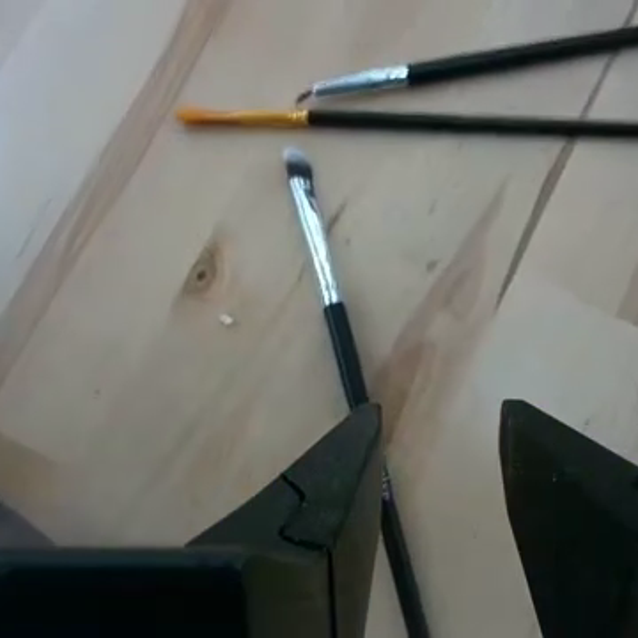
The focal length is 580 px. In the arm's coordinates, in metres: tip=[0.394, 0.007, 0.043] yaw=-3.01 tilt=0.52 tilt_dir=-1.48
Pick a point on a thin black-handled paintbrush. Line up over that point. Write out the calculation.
Thin black-handled paintbrush: pixel (302, 188)
Where the gripper would land: (421, 424)
Error right in the image ≈ -0.035 m
Error up in the image ≈ 0.069 m
Image right, in the arm's axes = (cos(yaw), sin(yaw)) = (cos(-3.01), sin(-3.01)) = (-0.991, -0.131)
Image up, in the arm's axes = (-sin(yaw), cos(yaw)) = (0.131, -0.991)
Move = error right × image right + error up × image up = -0.035 × (-0.991, -0.131) + 0.069 × (0.131, -0.991) = (0.044, -0.064) m
Goal = tip + move = (0.394, 0.007) + (0.044, -0.064) = (0.438, -0.057) m
Distance to move = √(0.044² + (-0.064)²) = 0.078 m
Already lined up (within 0.02 m)? 0.078 ≥ 0.02, so no
